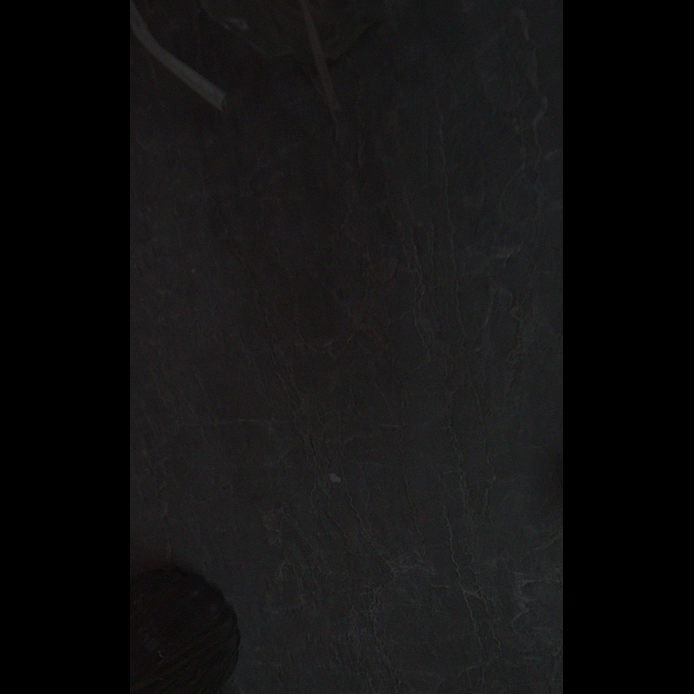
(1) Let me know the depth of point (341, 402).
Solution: 0.300 meters
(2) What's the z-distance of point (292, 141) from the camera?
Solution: 0.303 meters
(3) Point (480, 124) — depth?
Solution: 0.272 meters
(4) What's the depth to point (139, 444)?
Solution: 0.349 meters
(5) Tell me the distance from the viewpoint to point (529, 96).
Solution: 0.265 meters
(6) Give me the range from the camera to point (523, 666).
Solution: 0.268 meters
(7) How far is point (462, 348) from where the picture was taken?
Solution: 0.277 meters
